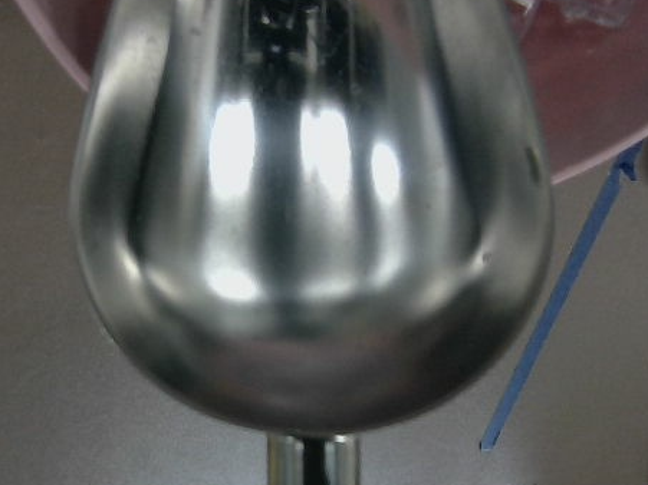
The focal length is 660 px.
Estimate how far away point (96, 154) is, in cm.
11.9
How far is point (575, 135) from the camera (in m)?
0.202
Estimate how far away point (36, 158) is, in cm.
25.3
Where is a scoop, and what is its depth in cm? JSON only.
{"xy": [313, 188], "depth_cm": 10.3}
